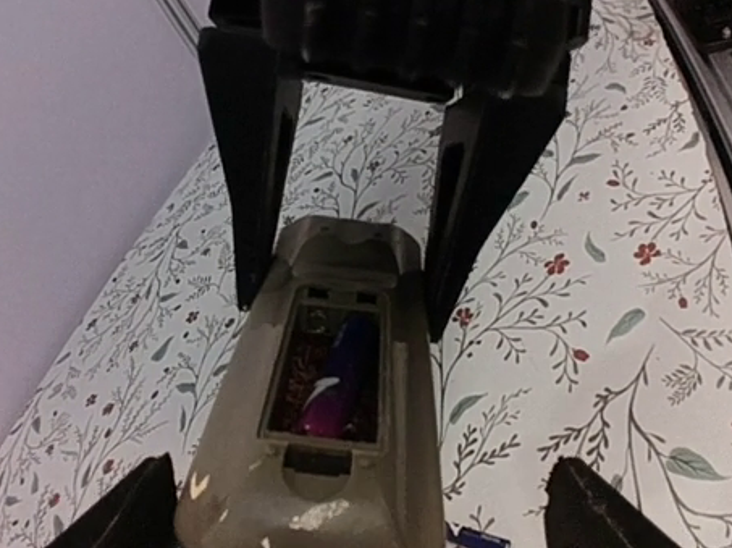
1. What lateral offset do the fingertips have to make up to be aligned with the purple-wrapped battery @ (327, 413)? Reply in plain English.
From here, 0.7 centimeters left.
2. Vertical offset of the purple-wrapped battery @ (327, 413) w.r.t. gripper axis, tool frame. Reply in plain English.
Nudge it 0.5 centimeters up.
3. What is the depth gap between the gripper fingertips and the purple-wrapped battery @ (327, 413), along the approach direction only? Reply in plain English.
1.5 centimeters from the fingertips.
